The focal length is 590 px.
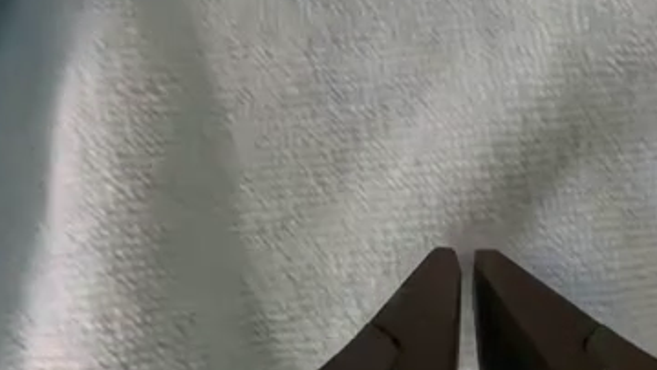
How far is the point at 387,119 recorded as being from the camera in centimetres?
11.6

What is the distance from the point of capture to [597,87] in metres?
0.112

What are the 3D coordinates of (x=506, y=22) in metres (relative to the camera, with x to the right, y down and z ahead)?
(0.035, -0.032, 0.112)

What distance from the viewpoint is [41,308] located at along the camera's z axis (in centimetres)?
12.4

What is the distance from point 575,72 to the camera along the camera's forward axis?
11.2 centimetres

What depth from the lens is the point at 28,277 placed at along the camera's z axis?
0.124 meters

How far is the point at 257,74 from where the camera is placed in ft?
0.394

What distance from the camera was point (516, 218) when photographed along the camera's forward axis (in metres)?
0.115

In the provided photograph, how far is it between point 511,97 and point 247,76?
2.06 inches

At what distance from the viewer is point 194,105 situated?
0.119 meters

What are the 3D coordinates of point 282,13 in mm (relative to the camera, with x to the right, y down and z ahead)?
(-8, -33, 116)

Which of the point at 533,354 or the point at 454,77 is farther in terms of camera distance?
the point at 454,77

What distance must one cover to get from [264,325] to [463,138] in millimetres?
54

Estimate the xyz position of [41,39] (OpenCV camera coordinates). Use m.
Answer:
(-0.053, -0.027, 0.120)

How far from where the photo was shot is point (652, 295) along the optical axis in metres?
0.114

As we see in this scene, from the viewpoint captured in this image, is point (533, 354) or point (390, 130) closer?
point (533, 354)

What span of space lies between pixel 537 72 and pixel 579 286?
0.044m

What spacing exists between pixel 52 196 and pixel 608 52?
0.112 m

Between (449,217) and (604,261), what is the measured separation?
0.110ft
